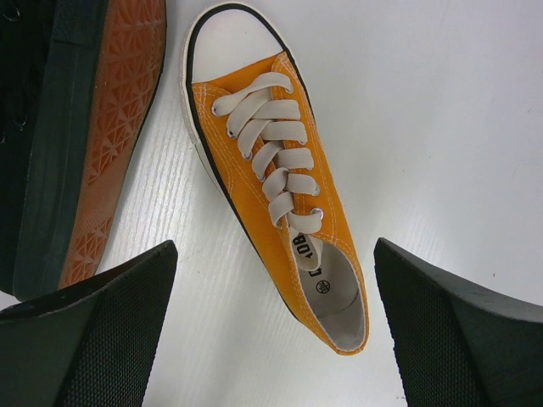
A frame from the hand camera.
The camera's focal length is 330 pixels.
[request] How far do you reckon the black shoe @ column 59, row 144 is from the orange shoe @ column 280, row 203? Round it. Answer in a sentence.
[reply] The distance from the black shoe @ column 59, row 144 to the orange shoe @ column 280, row 203 is 5 inches.
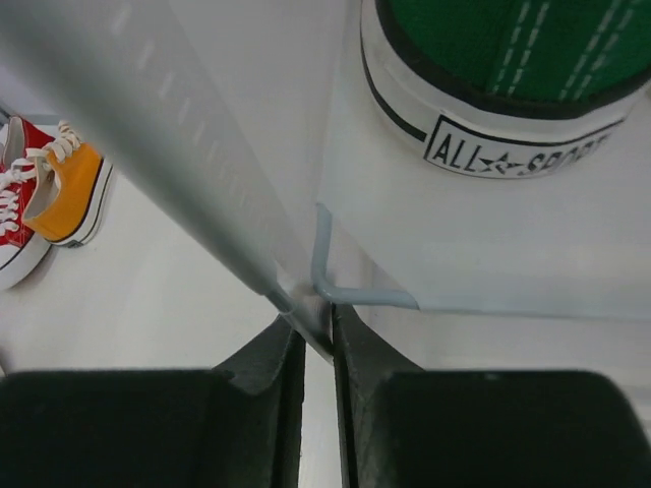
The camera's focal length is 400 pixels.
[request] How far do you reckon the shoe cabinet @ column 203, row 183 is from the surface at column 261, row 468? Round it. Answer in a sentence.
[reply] The distance from the shoe cabinet @ column 203, row 183 to the surface at column 261, row 468 is 2 inches.
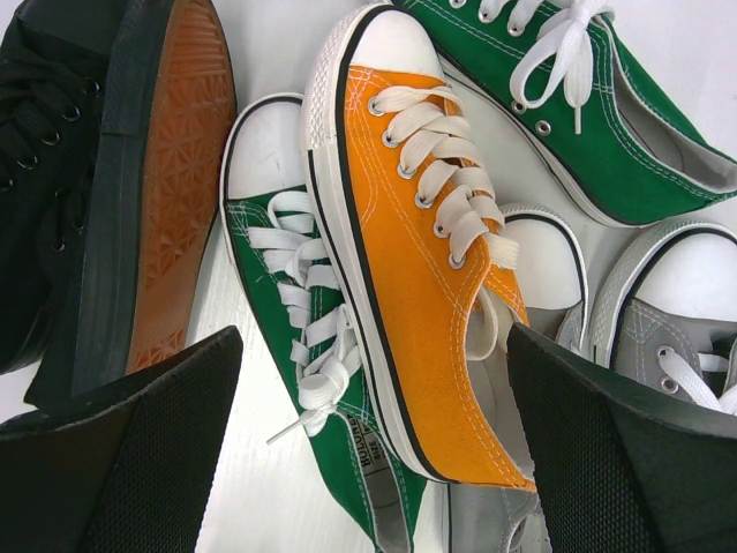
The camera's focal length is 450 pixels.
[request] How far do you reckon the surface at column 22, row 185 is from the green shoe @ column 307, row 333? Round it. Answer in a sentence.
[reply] The distance from the surface at column 22, row 185 to the green shoe @ column 307, row 333 is 6 inches.
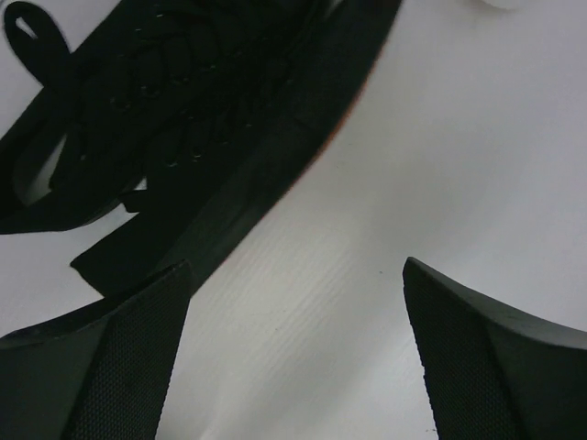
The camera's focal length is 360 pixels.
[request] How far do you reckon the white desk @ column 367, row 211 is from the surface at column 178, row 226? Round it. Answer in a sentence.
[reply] The distance from the white desk @ column 367, row 211 to the surface at column 178, row 226 is 5 inches.
